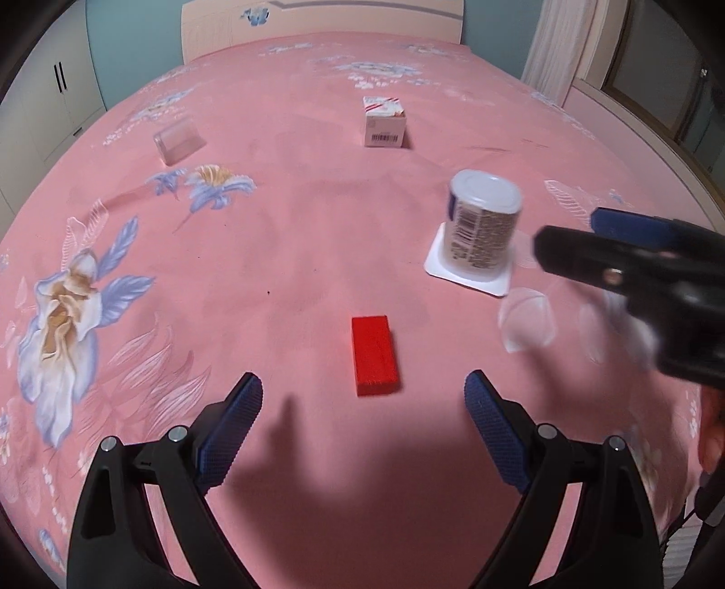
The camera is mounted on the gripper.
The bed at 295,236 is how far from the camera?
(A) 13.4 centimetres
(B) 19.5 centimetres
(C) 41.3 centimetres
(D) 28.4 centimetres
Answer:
(B)
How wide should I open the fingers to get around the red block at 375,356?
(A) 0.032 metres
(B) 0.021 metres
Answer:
(B)
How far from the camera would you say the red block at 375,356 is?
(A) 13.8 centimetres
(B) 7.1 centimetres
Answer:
(A)
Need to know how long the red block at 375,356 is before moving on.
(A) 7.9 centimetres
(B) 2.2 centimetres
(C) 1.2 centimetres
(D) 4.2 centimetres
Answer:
(D)
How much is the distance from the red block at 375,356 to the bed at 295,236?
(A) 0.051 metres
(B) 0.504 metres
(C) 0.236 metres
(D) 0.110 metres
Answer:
(D)
